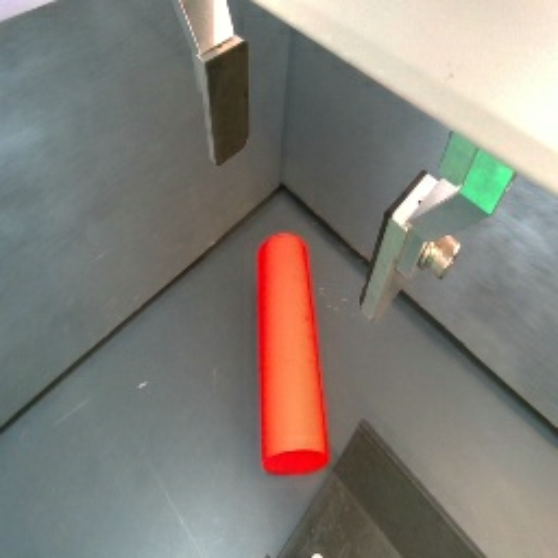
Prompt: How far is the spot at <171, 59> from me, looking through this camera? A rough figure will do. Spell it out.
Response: Three hundred thirty-six millimetres

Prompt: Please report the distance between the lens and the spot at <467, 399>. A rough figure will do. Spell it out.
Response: Two hundred ninety-seven millimetres

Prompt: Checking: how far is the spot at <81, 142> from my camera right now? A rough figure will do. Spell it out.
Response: Three hundred millimetres

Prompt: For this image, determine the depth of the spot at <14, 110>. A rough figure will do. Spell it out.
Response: Two hundred seventy-five millimetres

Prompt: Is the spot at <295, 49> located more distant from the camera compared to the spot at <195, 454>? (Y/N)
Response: Y

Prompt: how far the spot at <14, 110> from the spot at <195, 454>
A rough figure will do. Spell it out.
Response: Two hundred fifty-seven millimetres

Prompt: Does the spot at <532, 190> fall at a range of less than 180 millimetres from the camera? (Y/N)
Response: N

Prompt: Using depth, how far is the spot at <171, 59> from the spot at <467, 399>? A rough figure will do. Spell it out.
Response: Three hundred sixty-seven millimetres

